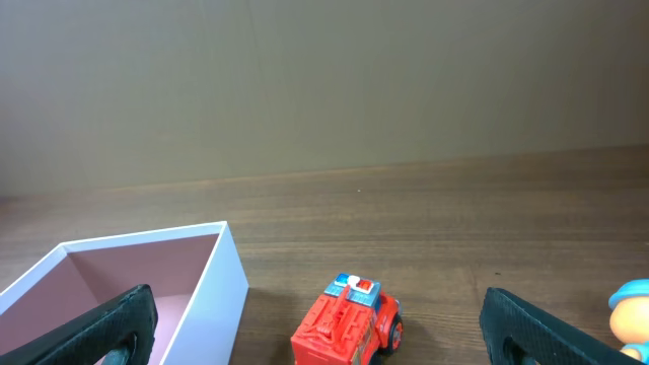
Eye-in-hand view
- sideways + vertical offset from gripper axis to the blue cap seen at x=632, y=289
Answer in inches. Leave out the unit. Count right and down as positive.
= [9.3, 4.3]
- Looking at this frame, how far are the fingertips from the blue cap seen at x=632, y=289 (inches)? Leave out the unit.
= 11.4
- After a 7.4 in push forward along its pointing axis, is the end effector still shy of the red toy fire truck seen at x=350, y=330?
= no
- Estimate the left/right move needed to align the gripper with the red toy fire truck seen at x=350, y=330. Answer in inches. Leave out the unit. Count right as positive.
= 0.8
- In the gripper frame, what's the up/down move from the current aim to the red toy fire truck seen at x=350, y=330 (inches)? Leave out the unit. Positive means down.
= 4.6
